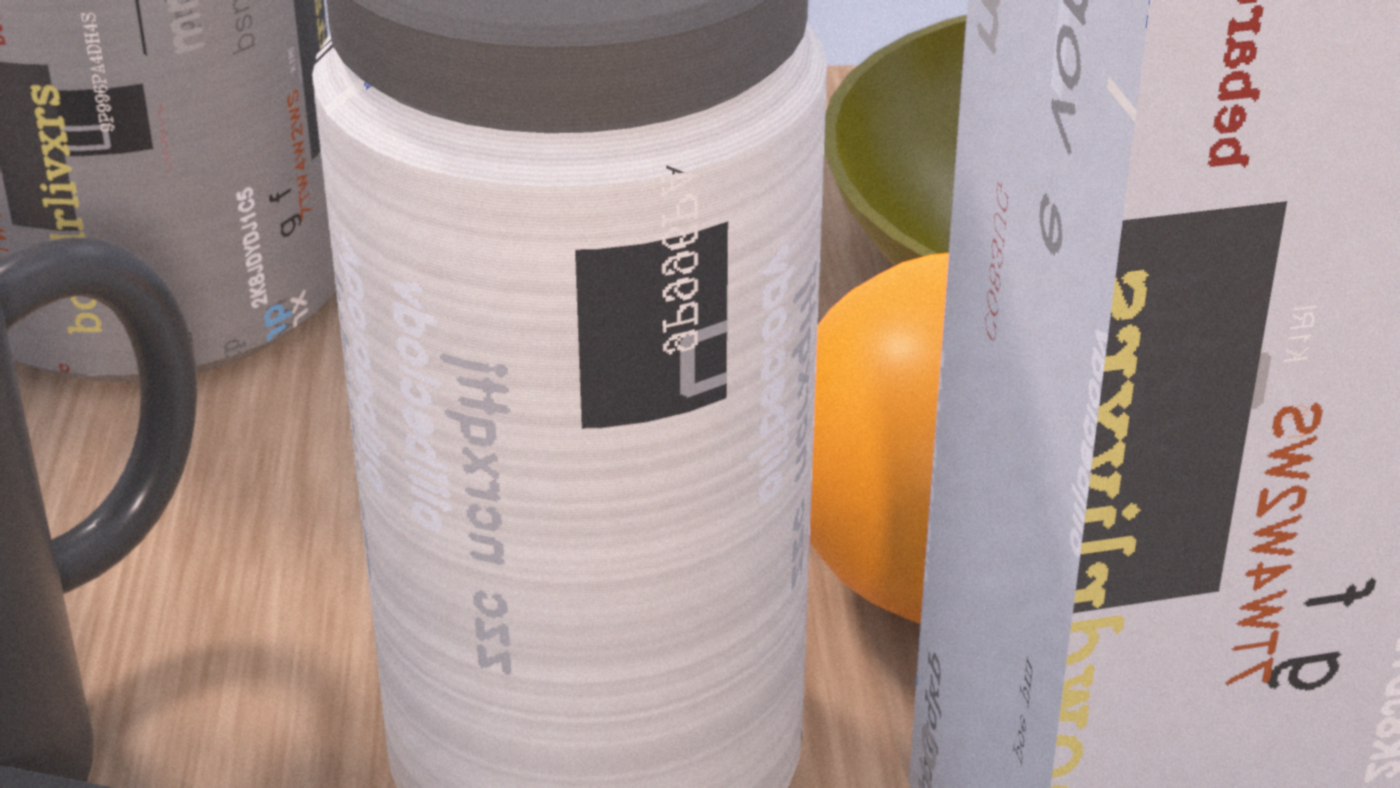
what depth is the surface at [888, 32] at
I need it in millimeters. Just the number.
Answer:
2714
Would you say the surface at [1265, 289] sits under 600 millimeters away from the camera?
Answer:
Yes
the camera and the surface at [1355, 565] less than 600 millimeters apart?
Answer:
Yes
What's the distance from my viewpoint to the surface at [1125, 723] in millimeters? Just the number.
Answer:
297
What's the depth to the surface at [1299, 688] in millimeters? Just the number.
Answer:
301
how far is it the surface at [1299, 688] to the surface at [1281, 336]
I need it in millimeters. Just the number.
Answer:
60
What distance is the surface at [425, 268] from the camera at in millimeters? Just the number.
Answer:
292
